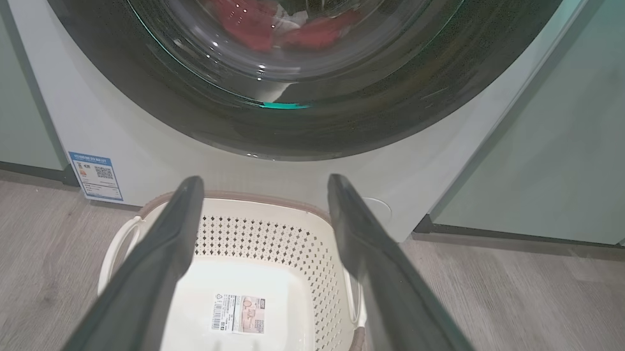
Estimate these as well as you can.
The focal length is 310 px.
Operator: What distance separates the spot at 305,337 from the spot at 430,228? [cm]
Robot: 34.2
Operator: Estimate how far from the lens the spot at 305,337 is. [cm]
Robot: 49.4
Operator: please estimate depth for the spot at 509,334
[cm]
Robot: 59.7
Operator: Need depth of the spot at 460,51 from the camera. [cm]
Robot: 33.3
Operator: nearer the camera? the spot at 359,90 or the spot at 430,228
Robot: spot at 359,90
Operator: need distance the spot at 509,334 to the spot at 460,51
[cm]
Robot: 53.1
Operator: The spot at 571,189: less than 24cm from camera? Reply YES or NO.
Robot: NO
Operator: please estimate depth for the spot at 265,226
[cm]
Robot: 51.5
